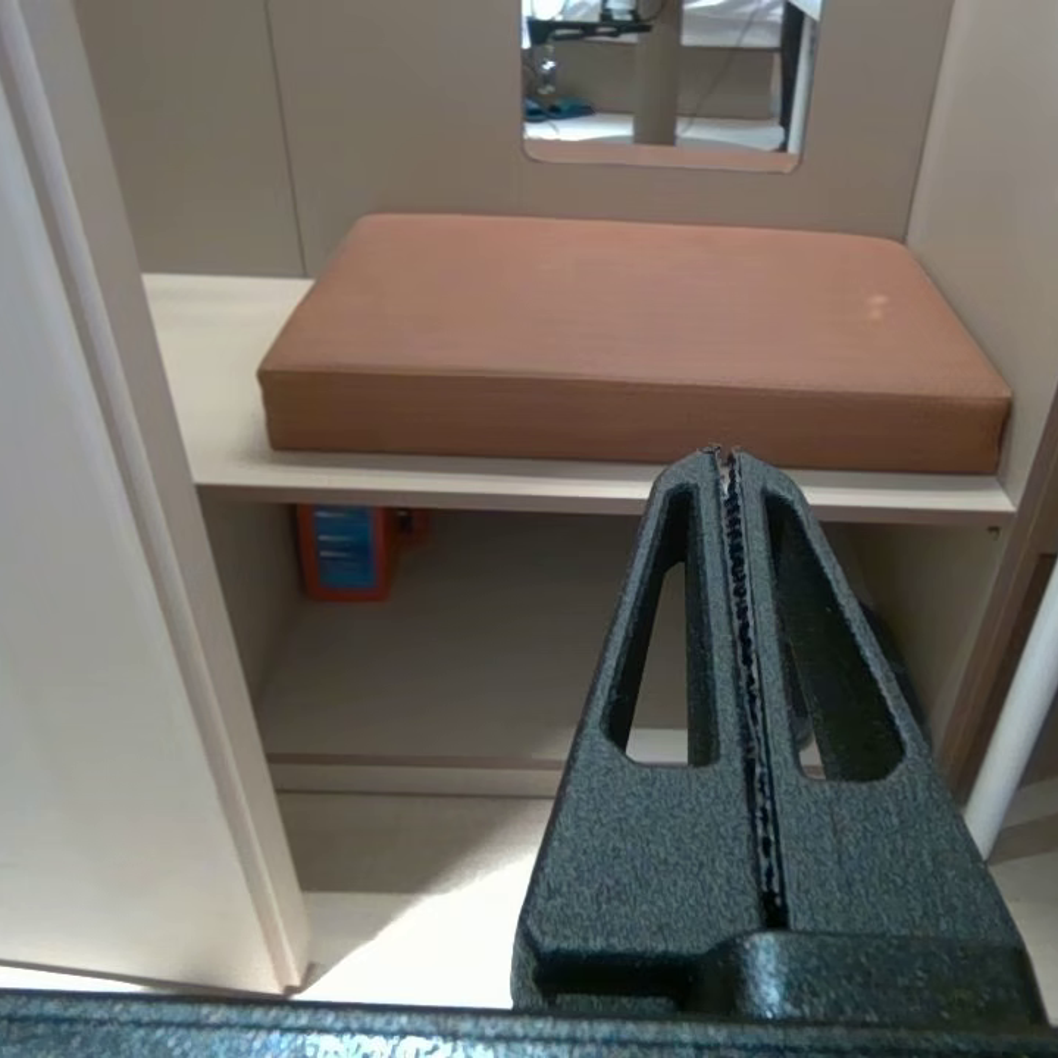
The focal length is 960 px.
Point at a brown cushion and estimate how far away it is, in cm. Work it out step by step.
Location: (498, 335)
Edges: (282, 329), (981, 354)
Apparent size = √((981 − 282)² + (354 − 329)²) = 699 px
Real size ≈ 69.0 cm
Distance = focal length × real size / apparent size = 960 × 69.0 / 699 = 94.8 cm
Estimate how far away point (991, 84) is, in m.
0.974
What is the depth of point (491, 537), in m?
1.378
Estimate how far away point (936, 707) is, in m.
1.085
